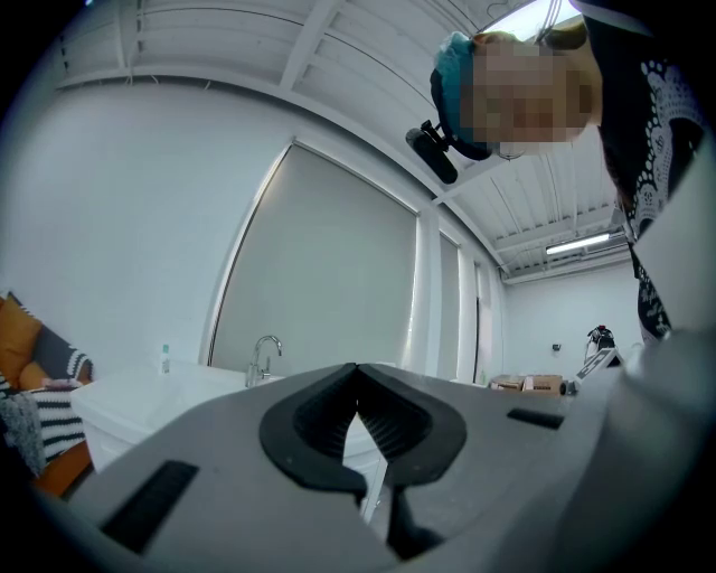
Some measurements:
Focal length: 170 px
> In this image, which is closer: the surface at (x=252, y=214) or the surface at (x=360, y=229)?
The surface at (x=252, y=214) is nearer.
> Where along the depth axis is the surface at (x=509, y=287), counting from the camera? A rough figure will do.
9 ft, roughly.
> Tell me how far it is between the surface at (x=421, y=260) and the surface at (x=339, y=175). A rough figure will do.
It comes to 4 ft.
